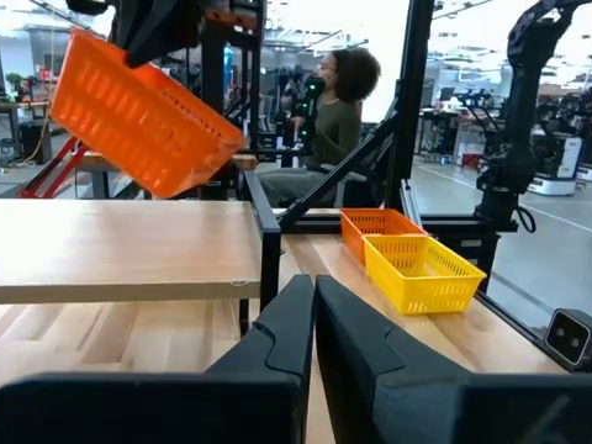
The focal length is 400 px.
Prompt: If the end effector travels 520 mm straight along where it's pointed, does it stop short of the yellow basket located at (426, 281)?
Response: No

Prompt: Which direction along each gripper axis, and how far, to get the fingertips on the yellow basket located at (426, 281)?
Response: Right 163 mm, down 175 mm, forward 337 mm

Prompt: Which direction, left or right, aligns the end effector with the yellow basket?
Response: right

